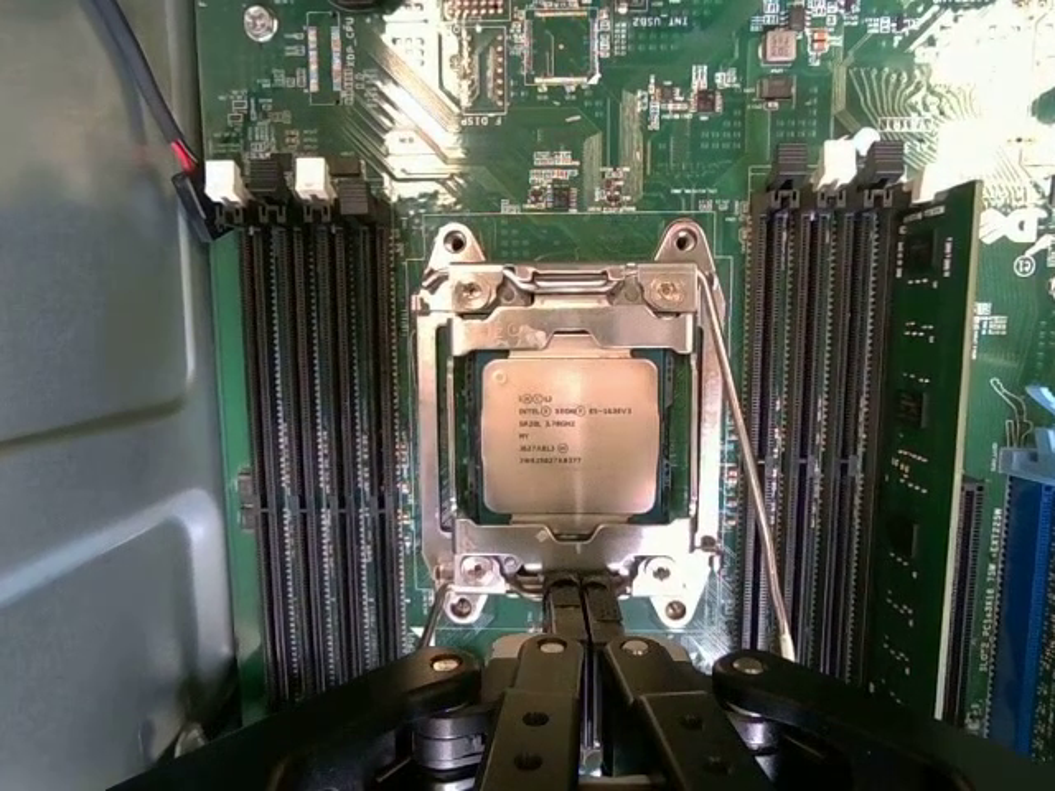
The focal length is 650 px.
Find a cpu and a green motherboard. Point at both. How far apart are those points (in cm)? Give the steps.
Cpu: at (571, 432), depth ≈ 15.7 cm
Green motherboard: at (497, 134), depth ≈ 15.6 cm
Offset across the image ≈ 7.4 cm
Depth offset = 15.7 − 15.6 = 0.1 cm
Distance = √(offset across the image² + depth offset²) = √(7.4² + 0.1²) = 7.4 cm
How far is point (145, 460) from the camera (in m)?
0.142
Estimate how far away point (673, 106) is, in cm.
15.4
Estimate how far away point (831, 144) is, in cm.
13.6
